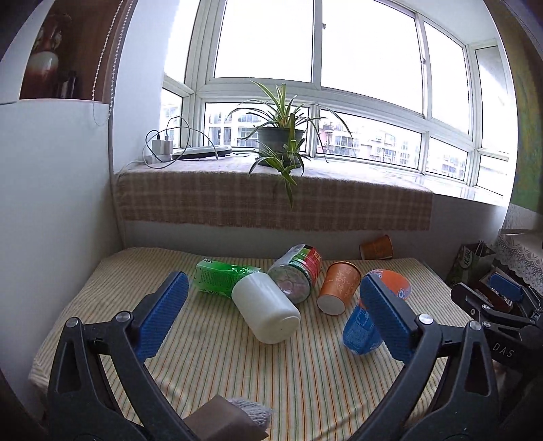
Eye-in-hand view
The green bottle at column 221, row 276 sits 334 mm from the camera.
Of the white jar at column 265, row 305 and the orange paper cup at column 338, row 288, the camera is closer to the white jar.
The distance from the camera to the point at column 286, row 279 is 335 mm.
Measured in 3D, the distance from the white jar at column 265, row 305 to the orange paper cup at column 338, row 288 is 130 mm.
